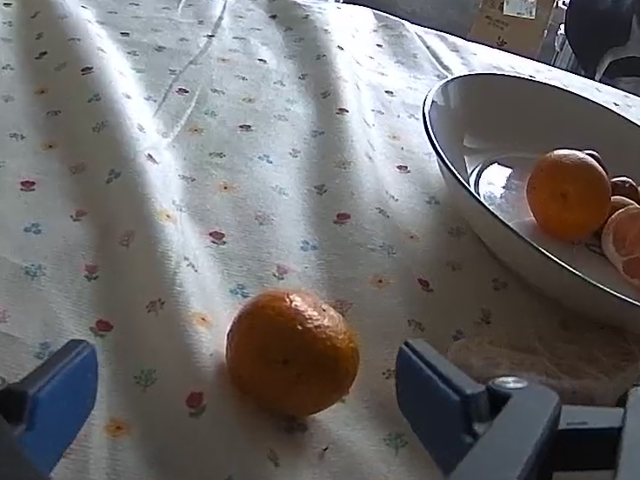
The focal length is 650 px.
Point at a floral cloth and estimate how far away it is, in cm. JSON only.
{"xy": [51, 156], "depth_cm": 27.7}
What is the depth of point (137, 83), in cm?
34.3
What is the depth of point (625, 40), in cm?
109.0
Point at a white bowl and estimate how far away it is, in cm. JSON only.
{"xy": [491, 124], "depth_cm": 34.1}
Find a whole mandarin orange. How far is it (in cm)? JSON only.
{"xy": [293, 352], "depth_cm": 17.7}
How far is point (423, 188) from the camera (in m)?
0.315
